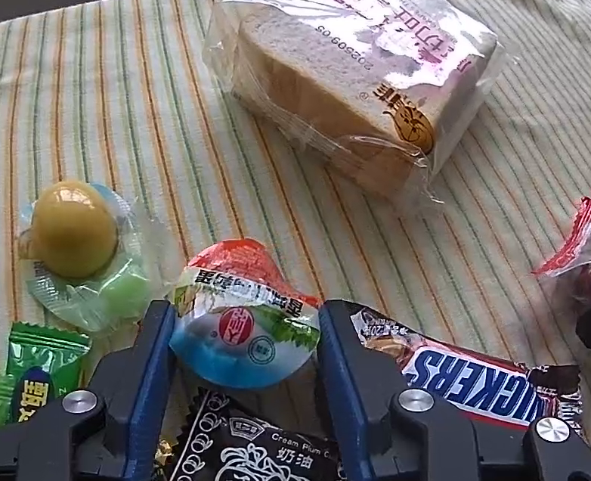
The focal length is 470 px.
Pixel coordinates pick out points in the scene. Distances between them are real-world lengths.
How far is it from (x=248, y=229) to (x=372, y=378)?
0.073m

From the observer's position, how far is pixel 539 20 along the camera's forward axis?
0.261m

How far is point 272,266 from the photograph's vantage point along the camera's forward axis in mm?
131

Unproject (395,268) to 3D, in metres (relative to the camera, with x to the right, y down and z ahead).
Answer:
(0.033, 0.009, 0.152)

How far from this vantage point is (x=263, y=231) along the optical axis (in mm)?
150

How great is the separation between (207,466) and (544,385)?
10.3cm

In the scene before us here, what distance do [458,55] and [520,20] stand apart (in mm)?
138

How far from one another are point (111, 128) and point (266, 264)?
0.082 metres

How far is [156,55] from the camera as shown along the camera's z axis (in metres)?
0.181

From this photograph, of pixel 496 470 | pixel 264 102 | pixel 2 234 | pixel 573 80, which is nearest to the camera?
pixel 496 470

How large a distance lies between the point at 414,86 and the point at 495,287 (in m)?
0.075

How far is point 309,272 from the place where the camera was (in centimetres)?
14.6

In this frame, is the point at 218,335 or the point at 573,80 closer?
the point at 218,335

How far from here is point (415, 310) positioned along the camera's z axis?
0.478 feet

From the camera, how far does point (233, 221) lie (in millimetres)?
150

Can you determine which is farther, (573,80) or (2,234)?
(573,80)

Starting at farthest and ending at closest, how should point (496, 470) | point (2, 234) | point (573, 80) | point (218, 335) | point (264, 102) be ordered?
1. point (573, 80)
2. point (264, 102)
3. point (2, 234)
4. point (218, 335)
5. point (496, 470)

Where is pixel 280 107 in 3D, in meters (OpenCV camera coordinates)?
(-0.005, -0.045, 0.153)

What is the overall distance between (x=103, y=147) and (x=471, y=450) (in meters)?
0.148

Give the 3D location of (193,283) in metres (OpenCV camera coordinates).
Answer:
(-0.026, 0.011, 0.118)

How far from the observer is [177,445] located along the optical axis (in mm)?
108

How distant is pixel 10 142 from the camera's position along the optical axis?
14.8cm

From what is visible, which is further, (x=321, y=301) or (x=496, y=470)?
(x=321, y=301)
